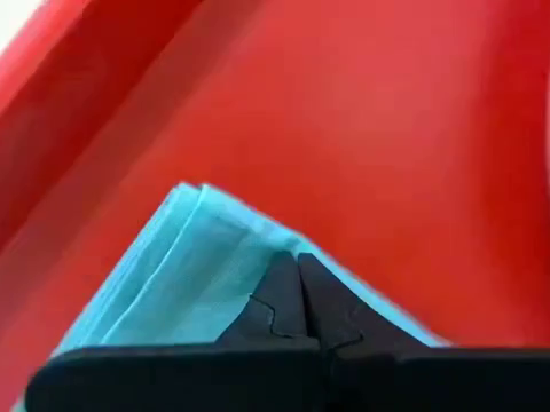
### Give me the depth of the surface at (79,182). Measure in centimetres. Tell me briefly.
The distance between the lens and the surface at (79,182) is 11.6 cm.

### How far away does the surface at (68,141) sit from the point where this was shot (centimetres)? Tell me briefly.
Measured from the camera, the surface at (68,141) is 10.9 cm away.

### Tell me the distance from the viewpoint to the surface at (502,39). Measure in centimetres. Tell me briefly.
The surface at (502,39) sits 12.3 cm from the camera.

### Let me know whether the surface at (214,229) is farther from the camera than 9 cm.
yep

### For this image, is the surface at (411,295) less than 5.8 cm away from the camera?
nope

### Distance of the surface at (257,136) from camera < 6 cm?
nope

### Give me the depth of the surface at (147,159). Measure in centimetres. Tell me briefly.
The z-distance from the camera to the surface at (147,159) is 11.7 cm.

